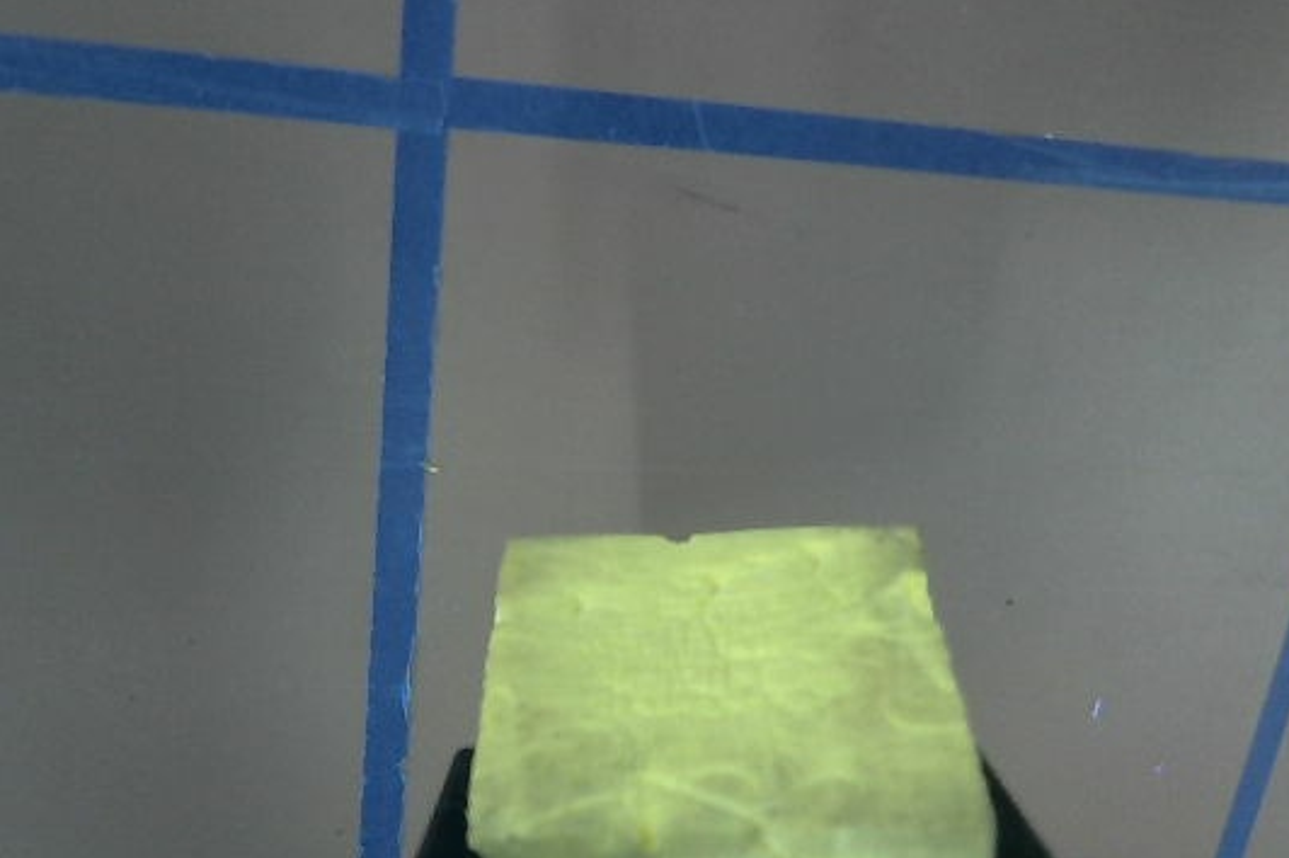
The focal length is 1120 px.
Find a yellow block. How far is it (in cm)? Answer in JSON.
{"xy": [728, 784], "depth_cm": 12.8}
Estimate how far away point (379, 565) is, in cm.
24.3
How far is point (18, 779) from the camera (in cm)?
24.2
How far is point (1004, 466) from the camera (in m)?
0.267
